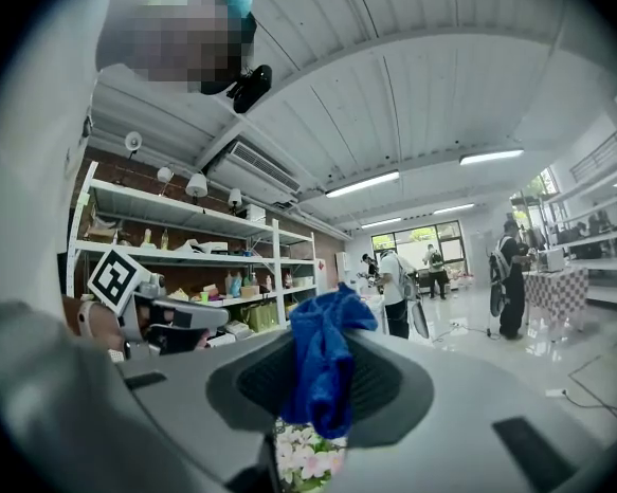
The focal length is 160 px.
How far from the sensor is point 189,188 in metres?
1.332

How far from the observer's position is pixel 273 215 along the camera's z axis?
10.760 feet

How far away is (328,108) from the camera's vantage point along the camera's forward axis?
1478 millimetres

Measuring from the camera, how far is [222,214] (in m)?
1.538

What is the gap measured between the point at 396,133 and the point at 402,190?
6.688 ft

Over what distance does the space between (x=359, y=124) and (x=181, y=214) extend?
7.468 feet

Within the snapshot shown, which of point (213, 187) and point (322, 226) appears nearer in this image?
point (213, 187)

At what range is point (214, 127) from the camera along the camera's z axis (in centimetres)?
153.2

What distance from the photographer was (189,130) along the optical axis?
57.85 inches

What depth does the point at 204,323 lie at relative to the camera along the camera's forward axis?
165mm

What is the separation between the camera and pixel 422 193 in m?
3.540

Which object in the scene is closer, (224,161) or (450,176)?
(224,161)

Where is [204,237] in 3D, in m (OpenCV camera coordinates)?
(-1.363, -0.121, 1.914)

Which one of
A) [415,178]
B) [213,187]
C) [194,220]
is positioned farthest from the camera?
[415,178]

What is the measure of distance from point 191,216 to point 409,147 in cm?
310.0

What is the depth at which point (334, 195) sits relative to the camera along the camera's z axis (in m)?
2.671

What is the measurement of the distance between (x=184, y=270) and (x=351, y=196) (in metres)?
3.615

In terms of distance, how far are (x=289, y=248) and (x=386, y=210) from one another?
3.048m

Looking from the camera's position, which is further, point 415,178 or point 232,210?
point 415,178

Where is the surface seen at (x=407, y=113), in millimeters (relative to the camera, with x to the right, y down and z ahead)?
(1202, -1674, 1427)

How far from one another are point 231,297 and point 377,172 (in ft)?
9.585

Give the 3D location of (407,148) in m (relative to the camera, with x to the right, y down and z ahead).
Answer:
(1.567, -1.591, 2.050)

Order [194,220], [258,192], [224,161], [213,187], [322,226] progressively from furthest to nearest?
[322,226]
[258,192]
[213,187]
[224,161]
[194,220]
